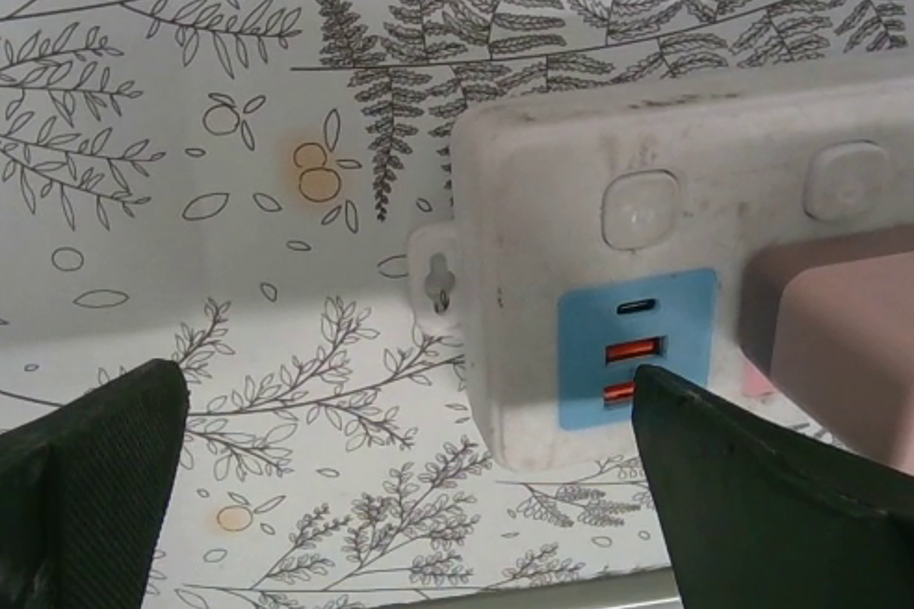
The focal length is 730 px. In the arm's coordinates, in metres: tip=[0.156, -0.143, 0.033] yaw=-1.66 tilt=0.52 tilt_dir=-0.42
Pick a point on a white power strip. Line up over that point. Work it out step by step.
White power strip: at (623, 186)
Going straight down, the gripper lands at: (386, 323)
Offset right in the picture: about 0.040 m
Offset up in the picture: about 0.039 m
Picture right, in the arm's axes = (cos(yaw), sin(yaw)) = (cos(-1.66), sin(-1.66)) = (-0.089, -0.996)
Picture up, in the arm's axes = (-sin(yaw), cos(yaw)) = (0.996, -0.089)
Move = offset right * picture right + offset up * picture up = 0.040 * (-0.089, -0.996) + 0.039 * (0.996, -0.089) = (0.035, -0.043) m
Goal = tip + move = (0.156, -0.143) + (0.035, -0.043) = (0.191, -0.186) m
Length of the move = sqrt(0.035^2 + (-0.043)^2) = 0.055 m
Lined up already (within 0.02 m)? 0.055 >= 0.02, so no
